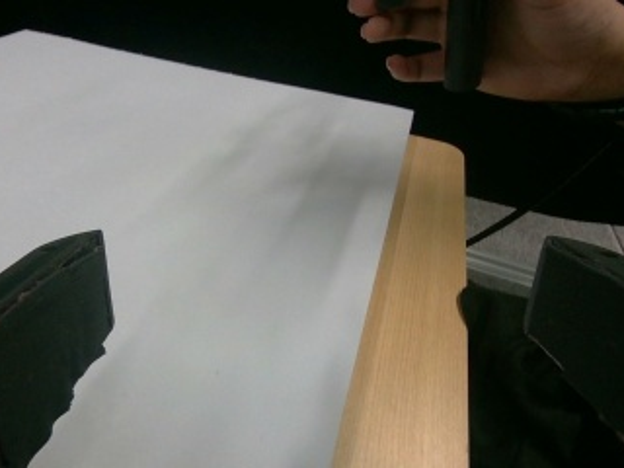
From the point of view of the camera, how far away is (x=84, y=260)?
0.231 feet

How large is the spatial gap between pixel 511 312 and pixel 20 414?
0.877ft

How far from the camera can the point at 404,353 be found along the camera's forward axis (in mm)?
244

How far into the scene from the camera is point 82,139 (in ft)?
1.105

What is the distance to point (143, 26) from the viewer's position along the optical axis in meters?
0.977

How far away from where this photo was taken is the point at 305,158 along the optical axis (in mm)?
358

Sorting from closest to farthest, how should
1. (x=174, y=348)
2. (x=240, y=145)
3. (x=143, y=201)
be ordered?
(x=174, y=348), (x=143, y=201), (x=240, y=145)

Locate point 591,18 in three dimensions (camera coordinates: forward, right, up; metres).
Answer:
(0.255, 0.160, 0.124)

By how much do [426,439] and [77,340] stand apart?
7.25 inches

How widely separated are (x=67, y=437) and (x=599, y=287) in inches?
7.15

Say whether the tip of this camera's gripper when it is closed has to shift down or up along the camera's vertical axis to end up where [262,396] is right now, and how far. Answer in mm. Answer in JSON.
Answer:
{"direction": "down", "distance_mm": 65}

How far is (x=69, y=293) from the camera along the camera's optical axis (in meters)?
0.067

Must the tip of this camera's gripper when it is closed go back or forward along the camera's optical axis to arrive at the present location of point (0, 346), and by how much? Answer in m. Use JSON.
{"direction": "back", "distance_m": 0.061}

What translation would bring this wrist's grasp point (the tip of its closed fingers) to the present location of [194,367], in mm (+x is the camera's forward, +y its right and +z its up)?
(78, -55, -54)

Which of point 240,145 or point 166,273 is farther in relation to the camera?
point 240,145

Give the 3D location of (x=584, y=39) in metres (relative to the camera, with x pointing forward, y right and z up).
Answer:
(0.264, 0.161, 0.116)

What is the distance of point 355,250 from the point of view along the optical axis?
0.903 feet

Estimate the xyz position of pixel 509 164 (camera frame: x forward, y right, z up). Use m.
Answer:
(1.010, 0.453, 0.160)

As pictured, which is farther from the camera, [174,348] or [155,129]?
[155,129]

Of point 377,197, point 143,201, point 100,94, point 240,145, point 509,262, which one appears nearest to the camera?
point 143,201

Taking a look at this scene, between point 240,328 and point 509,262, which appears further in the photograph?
point 509,262

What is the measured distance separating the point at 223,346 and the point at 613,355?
16.3 cm

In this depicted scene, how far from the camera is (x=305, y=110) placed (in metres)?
0.439

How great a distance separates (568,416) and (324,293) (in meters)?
0.134

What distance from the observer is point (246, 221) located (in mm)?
282

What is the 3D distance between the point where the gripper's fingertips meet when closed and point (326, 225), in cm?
17.8

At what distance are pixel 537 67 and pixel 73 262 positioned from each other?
30.7 centimetres
